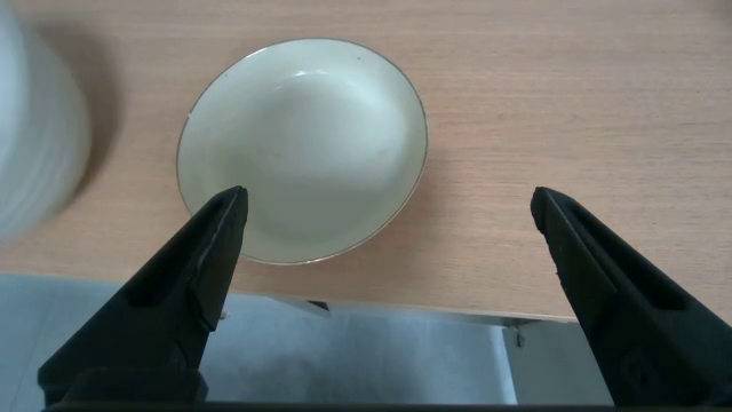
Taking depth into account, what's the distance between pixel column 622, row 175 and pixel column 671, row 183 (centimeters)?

Around 2.5 cm

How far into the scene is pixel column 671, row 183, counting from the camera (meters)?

Around 0.206 m

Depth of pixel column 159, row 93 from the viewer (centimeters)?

Around 26.8 cm

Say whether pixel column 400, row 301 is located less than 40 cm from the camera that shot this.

Yes

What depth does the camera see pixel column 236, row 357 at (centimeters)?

Around 95.1 cm

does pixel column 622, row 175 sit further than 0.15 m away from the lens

Yes

